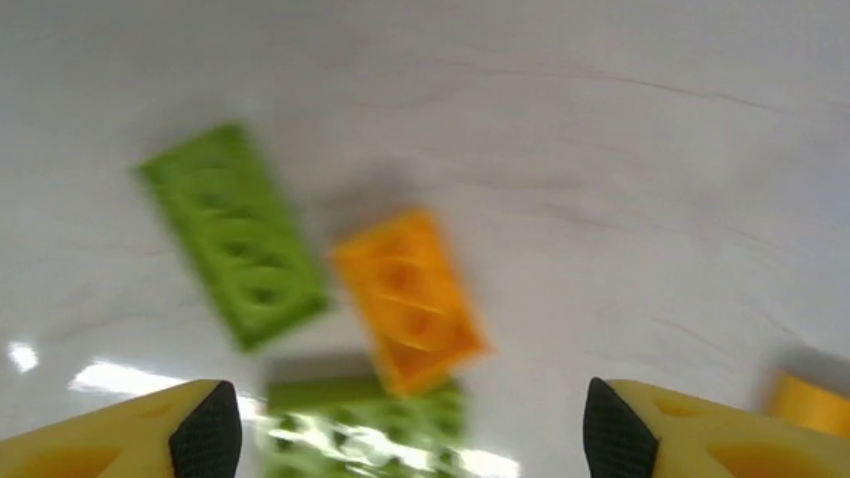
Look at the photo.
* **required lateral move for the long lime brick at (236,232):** Left.
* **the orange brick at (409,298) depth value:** 6.7in.
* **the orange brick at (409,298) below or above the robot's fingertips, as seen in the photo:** Above.
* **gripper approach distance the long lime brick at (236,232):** 3.1in.
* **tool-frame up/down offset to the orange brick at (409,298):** Down by 1.2in.
